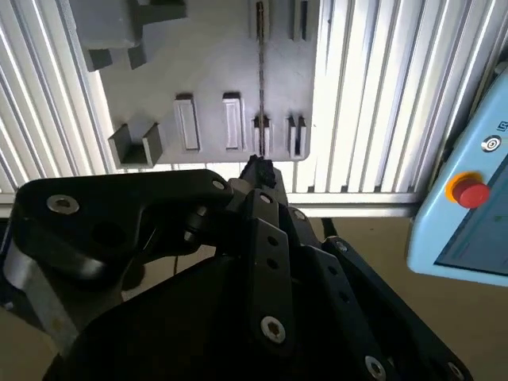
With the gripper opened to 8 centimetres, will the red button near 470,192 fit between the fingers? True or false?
true

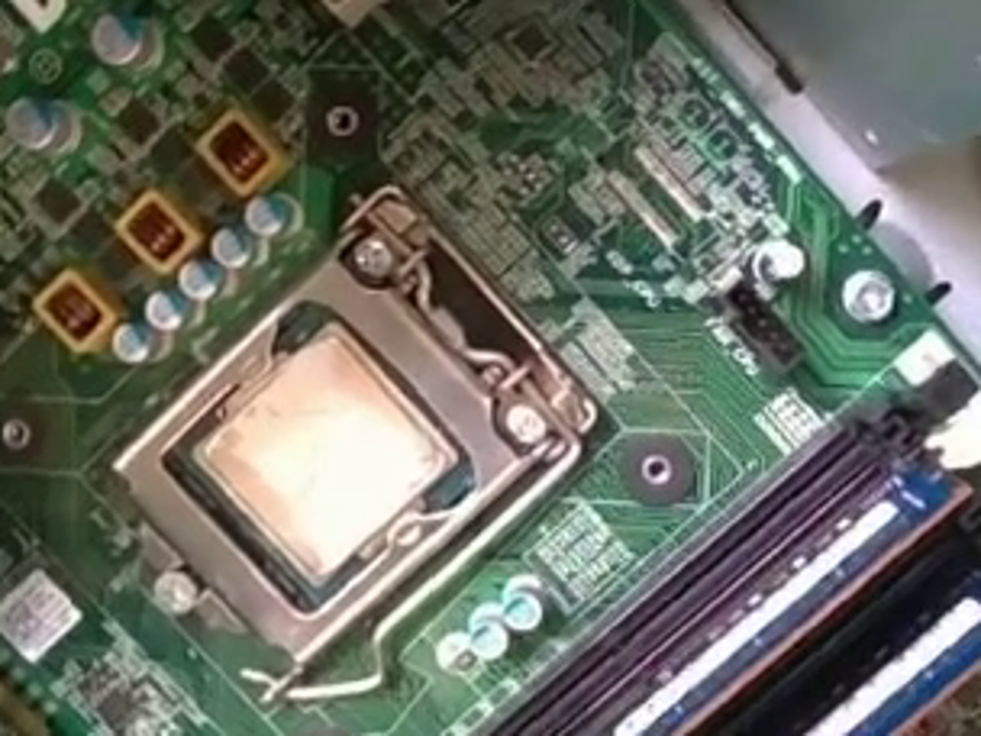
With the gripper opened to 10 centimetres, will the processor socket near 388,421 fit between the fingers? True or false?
true

